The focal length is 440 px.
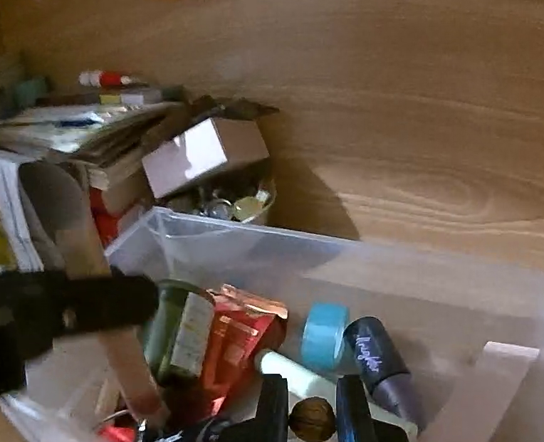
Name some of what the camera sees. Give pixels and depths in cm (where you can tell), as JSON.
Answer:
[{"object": "dark purple tube", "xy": [382, 368], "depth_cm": 21.9}, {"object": "small round brown ball", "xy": [312, 419], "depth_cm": 11.8}, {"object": "shiny red packet", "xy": [243, 336], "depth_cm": 24.9}, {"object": "long clear tube", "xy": [130, 372]}, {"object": "blue cap", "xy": [323, 336], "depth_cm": 23.7}]

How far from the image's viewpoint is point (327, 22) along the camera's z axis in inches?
11.65

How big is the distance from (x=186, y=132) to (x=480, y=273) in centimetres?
21.6

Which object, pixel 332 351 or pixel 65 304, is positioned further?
pixel 332 351

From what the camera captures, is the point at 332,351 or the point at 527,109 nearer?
the point at 332,351

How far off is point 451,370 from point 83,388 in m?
0.218

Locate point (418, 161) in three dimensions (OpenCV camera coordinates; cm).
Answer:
(10.9, -4.6, 31.7)

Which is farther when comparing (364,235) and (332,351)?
(364,235)

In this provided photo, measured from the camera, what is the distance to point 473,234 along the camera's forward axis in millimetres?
321

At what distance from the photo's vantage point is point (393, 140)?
31.8cm

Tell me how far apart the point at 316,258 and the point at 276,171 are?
138 mm

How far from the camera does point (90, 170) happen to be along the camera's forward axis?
318 millimetres

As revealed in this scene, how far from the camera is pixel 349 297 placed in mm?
261

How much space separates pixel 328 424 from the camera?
11.7cm

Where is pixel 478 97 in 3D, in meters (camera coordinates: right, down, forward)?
(0.140, -0.090, 0.274)

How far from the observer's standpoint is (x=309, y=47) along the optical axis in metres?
0.312

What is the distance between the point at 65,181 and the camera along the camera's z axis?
0.307 m

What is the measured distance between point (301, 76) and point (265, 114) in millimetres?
46
